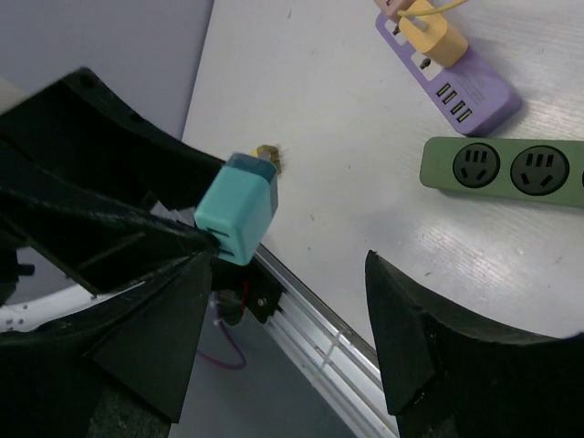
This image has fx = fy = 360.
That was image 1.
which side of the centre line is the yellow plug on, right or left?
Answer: right
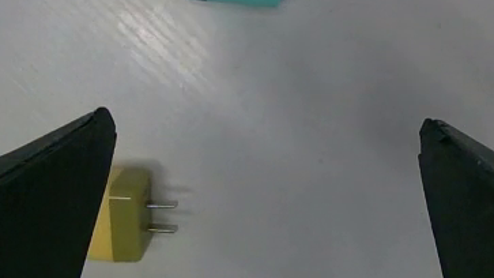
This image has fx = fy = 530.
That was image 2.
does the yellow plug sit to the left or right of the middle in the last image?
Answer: left
